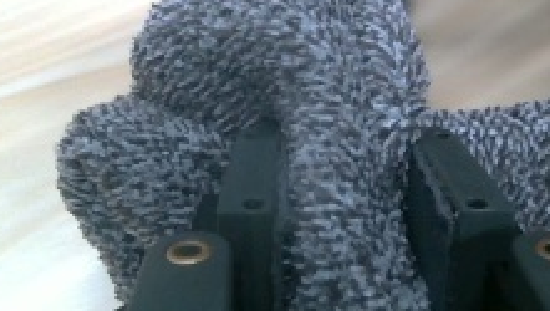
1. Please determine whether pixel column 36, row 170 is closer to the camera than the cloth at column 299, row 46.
no
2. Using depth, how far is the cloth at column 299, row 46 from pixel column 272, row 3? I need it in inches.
0.4 inches
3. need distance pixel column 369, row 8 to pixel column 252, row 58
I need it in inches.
1.0 inches
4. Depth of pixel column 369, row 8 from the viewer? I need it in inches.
3.9 inches
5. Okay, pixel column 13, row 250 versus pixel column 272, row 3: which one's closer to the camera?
pixel column 272, row 3
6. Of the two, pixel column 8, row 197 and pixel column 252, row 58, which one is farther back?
pixel column 8, row 197
